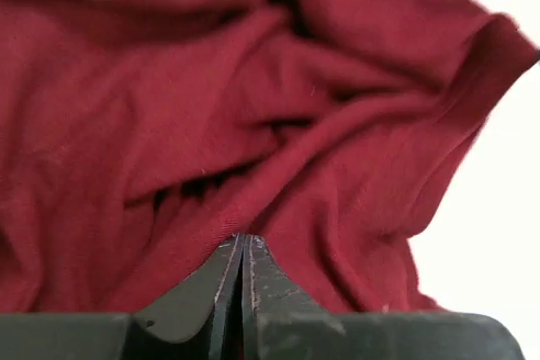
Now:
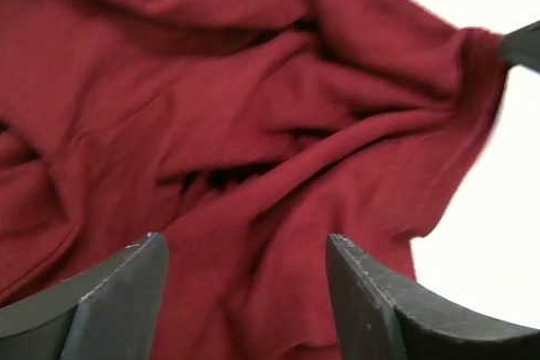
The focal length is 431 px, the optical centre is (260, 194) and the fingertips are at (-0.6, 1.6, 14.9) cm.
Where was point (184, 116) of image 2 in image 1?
[148, 121]
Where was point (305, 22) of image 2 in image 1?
out of view
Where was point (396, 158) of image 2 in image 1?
[383, 151]
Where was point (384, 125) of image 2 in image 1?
[371, 110]
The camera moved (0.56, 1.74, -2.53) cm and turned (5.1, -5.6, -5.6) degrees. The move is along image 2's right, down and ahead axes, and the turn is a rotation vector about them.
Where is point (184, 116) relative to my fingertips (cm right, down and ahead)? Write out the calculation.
In image 1: (148, 121)
Lens distortion: small
Corrected for the turn = (148, 121) rotated by (-5.1, 5.6, 5.6) degrees = (199, 153)
Disparity in y = 153 - 116 = 37 px
Pixels from centre = 153 - 194 = -41 px
Depth = (focal length * move down - pixels from centre * move ahead) / disparity = (431 * 1.74 - (-41) * (-2.53)) / 37 = (749.94 - 103.73) / 37 = 646.21 / 37 = 17.5 cm
Right of the camera = (x - centre x) * depth / focal length = (184 - 260) * 17.5 / 431 = -3.1 cm
Down from the camera = (y - centre y) * depth / focal length = (116 - 194) * 17.5 / 431 = -3.2 cm
Offset = (right, down, depth) - fingertips = (-3.1, -3.2, 17.5) - (-0.6, 1.6, 14.9) = (-2.5, -4.8, 2.6) cm
Would the fingertips close on that exact spot? no
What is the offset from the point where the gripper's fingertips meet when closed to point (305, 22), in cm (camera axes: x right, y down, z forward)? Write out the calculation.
In image 1: out of view, so can't triangulate
Depth by eye ~ 21.0 cm
Right of the camera = (x - centre x) * depth / focal length = (305 - 260) * 21.0 / 431 = 2.2 cm
Down from the camera = (y - centre y) * depth / focal length = (22 - 194) * 21.0 / 431 = -8.4 cm
Offset = (right, down, depth) - fingertips = (2.2, -8.4, 21.0) - (-0.6, 1.6, 14.9) = (2.8, -10.0, 6.1) cm
Would the fingertips close on that exact spot? no
